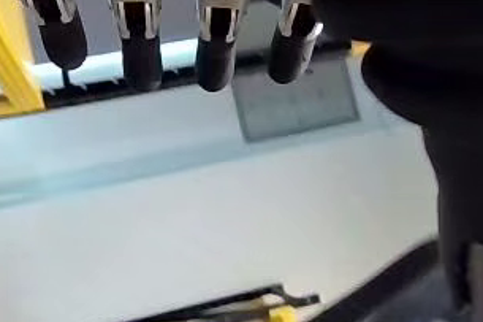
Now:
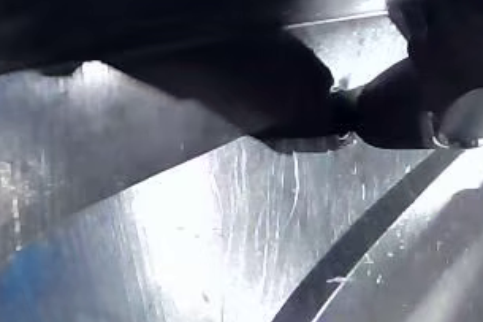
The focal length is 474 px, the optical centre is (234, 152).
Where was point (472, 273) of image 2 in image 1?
out of view
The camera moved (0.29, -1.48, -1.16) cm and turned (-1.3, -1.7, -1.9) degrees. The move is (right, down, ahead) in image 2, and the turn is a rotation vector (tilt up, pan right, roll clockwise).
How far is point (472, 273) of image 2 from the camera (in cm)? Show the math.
In image 1: out of view, so can't triangulate
Depth ≈ 17.3 cm
